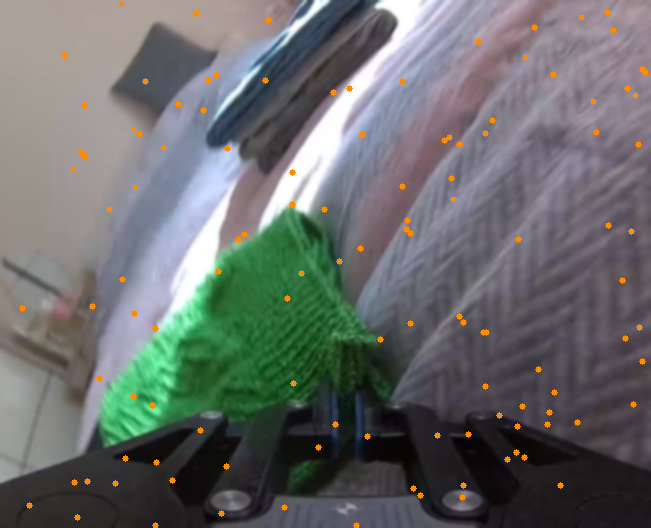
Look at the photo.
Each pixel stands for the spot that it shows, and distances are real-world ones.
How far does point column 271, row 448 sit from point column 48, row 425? ~2.40 m
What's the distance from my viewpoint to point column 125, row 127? ~1.78 m
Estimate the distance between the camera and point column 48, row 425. ~1.69 m
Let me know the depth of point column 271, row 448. ~0.07 m
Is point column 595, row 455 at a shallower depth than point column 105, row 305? yes
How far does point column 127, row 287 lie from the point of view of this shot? ~1.44 m
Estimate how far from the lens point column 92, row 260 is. ~1.99 m
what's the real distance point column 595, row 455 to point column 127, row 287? ~1.62 m
